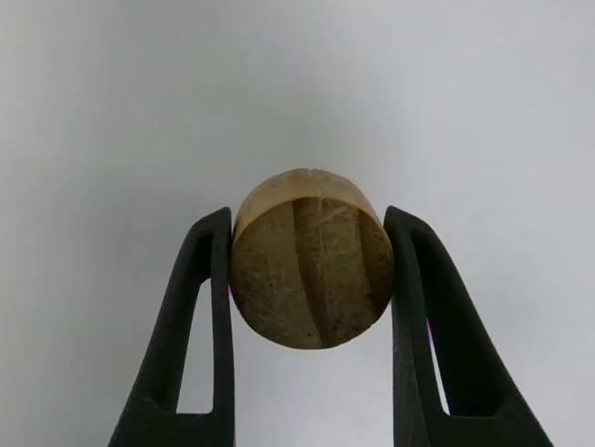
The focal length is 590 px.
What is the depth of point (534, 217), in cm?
22.5
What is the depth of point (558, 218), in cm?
22.5
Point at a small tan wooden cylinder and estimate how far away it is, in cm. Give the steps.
Pixel: (314, 267)
Edges: (312, 169), (312, 348)
Size in the image = 348 − 169 = 179 px
Actual size ≈ 3.6 cm
Depth = focal length × actual size ÷ size in the image = 590 × 3.6 ÷ 179 = 11.9 cm
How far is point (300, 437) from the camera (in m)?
0.234
